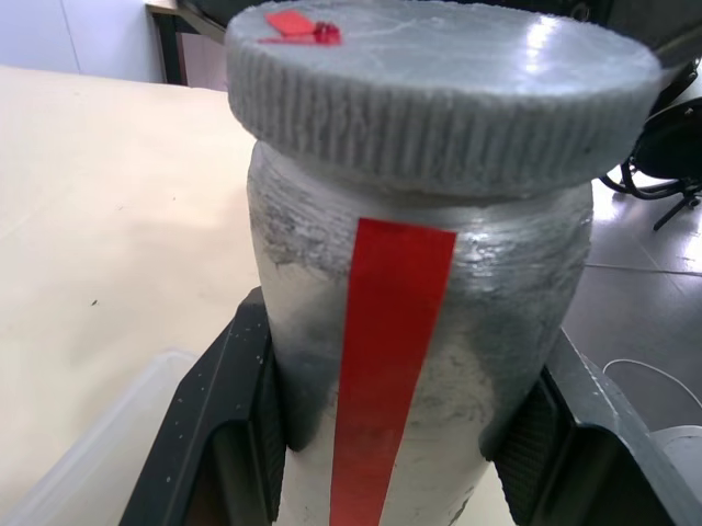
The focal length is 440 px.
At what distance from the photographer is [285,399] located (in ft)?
0.230

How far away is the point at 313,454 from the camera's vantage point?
0.071 metres

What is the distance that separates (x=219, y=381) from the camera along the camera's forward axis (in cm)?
6.3

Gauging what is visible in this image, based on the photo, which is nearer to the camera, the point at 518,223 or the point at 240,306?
the point at 518,223

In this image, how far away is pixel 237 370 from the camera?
2.51 inches

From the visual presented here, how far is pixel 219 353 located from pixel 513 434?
4.9 centimetres

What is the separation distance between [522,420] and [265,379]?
4.0 centimetres

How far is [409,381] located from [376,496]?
0.029 m

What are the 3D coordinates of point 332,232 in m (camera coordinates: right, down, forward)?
(-0.002, -0.003, 0.053)

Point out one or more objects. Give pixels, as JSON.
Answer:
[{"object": "grey lid", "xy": [439, 88]}]

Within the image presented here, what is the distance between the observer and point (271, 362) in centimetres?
6.8

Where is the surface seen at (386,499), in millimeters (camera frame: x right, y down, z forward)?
(6, 40, 72)

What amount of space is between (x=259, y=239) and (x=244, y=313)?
0.064 feet

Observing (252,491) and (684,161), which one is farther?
(684,161)

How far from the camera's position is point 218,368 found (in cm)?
6.4

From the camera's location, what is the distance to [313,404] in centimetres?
6.4

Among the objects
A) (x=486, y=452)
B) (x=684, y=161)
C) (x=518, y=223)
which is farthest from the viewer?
(x=684, y=161)

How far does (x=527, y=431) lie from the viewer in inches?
2.62
